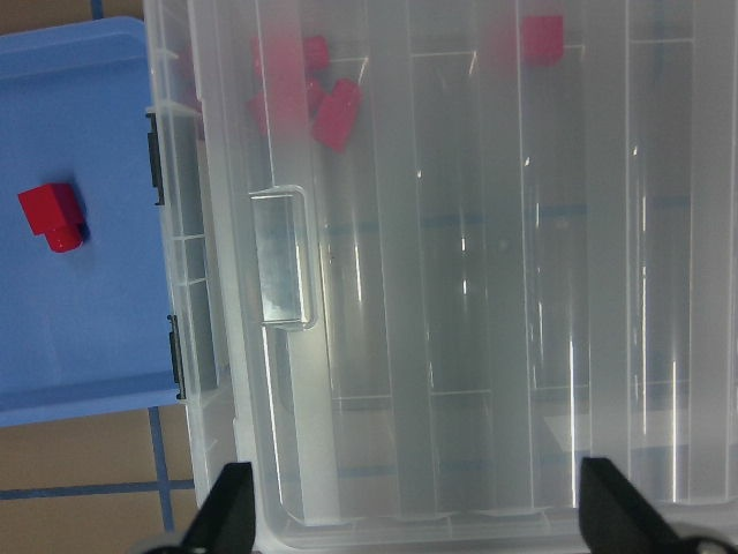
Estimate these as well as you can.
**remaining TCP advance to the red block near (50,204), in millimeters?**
Only counting the approach direction, the red block near (50,204) is forward of the fingertip plane by 304 mm.

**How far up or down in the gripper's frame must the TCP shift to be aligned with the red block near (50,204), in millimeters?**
The gripper's vertical error to the red block near (50,204), expressed in its own frame, is 87 mm up.

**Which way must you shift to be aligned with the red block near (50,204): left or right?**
To reach the red block near (50,204), the hand has to go left.

